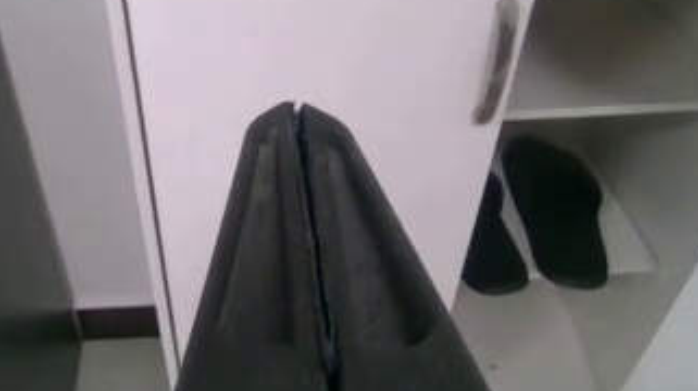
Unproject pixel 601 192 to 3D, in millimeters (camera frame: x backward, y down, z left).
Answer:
(-788, -5, -258)

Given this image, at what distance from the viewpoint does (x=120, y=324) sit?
1.015 m

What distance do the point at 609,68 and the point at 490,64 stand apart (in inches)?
8.75

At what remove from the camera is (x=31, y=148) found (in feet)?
2.576

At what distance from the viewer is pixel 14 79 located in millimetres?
722

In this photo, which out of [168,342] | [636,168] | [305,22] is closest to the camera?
[305,22]

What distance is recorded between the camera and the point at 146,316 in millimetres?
1007

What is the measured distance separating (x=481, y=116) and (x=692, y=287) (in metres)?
0.332

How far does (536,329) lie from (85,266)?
1.937ft

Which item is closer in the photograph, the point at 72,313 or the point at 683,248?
the point at 683,248

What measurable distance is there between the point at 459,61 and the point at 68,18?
428 millimetres

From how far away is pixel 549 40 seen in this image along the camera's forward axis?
670 millimetres

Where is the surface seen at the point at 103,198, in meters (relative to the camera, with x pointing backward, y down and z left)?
(-0.851, 0.005, 0.307)

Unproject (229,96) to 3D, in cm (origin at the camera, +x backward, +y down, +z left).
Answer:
(-45.8, -6.5, 7.9)

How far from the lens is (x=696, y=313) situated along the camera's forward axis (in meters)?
0.710

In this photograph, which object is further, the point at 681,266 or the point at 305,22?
the point at 681,266

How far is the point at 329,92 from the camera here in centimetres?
46.7

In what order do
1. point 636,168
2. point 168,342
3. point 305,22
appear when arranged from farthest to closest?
point 636,168
point 168,342
point 305,22

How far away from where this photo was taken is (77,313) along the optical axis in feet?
3.232

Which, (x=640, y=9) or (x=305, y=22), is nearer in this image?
(x=305, y=22)

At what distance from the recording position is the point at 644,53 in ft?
2.183

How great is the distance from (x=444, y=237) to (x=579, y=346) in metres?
0.432

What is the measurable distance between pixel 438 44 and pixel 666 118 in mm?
375
